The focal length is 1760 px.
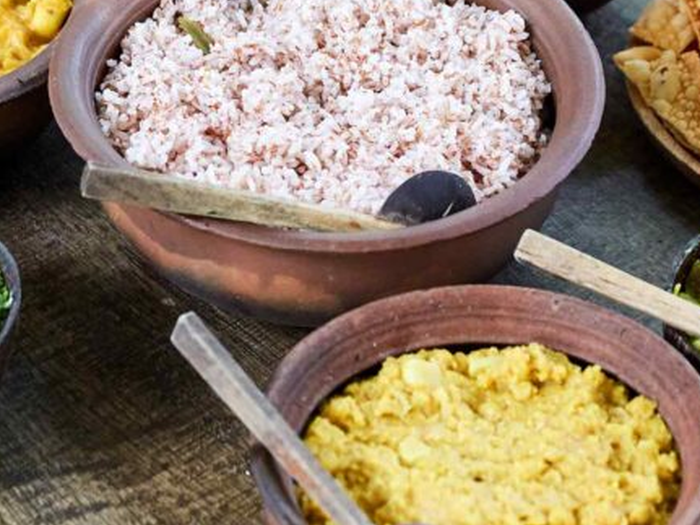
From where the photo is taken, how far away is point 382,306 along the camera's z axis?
2.12 m

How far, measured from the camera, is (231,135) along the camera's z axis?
7.72 ft

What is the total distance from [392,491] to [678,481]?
320mm

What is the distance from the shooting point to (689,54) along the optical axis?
8.92ft

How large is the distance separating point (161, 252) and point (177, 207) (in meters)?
0.18

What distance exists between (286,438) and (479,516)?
0.74ft

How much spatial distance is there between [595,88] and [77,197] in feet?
2.70

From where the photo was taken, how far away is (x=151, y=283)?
2534 mm

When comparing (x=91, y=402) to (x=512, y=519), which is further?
(x=91, y=402)

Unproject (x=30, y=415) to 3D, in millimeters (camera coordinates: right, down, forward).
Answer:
(-425, 203, 2332)

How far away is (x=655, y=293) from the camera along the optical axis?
2079 millimetres

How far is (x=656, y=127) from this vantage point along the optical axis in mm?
2695

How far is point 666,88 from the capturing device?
2701 millimetres

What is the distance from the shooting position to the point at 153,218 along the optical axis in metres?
2.25

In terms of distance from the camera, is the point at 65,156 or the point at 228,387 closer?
the point at 228,387

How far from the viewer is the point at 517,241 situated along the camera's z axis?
2274 millimetres

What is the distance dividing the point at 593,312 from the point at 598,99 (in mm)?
352

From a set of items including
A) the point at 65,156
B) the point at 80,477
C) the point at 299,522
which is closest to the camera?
the point at 299,522

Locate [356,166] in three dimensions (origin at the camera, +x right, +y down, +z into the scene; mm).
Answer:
(8, -127, 2328)

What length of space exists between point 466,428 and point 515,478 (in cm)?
9

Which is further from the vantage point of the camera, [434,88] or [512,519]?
[434,88]

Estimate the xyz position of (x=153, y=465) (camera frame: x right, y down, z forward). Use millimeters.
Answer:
(-252, 260, 2262)

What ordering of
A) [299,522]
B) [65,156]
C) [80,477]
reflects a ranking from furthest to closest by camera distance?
[65,156], [80,477], [299,522]
